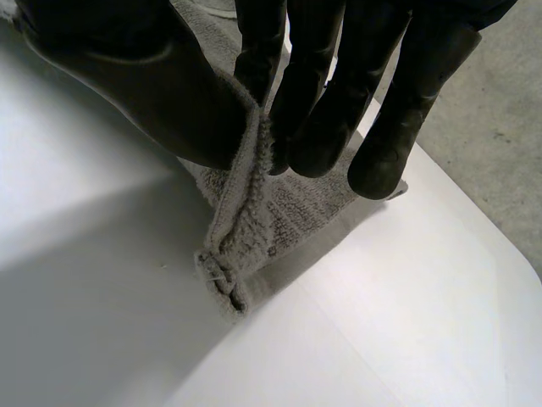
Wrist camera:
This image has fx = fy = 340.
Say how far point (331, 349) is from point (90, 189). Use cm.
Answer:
15.5 cm
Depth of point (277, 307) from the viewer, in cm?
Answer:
18.5 cm
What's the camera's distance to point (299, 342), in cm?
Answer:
17.9 cm
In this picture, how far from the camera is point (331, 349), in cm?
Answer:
19.0 cm
